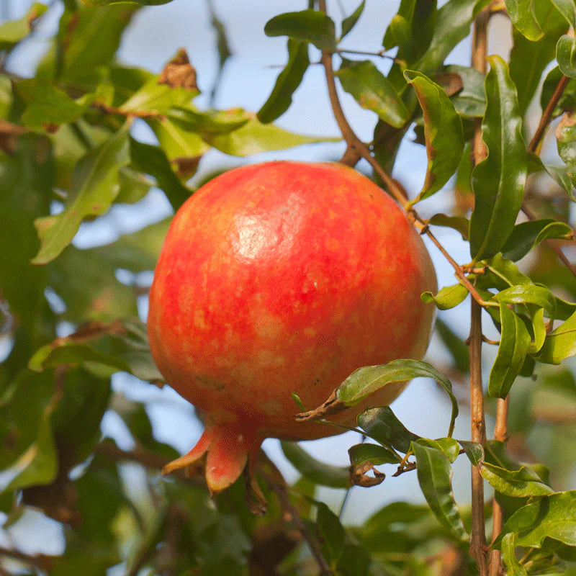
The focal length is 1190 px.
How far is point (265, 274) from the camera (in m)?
0.338
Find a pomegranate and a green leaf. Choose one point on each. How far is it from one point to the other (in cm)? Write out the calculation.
Pomegranate: pixel (284, 302), depth: about 33.6 cm
Green leaf: pixel (497, 165), depth: about 34.9 cm
Gap across the image: about 7.5 cm
Depth gap = 34.9 - 33.6 = 1.3 cm
Total distance = sqrt(gap across the image^2 + depth gap^2) = sqrt(7.5^2 + 1.3^2) = 7.6 cm
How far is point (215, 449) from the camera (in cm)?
36.6
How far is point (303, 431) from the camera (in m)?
0.364
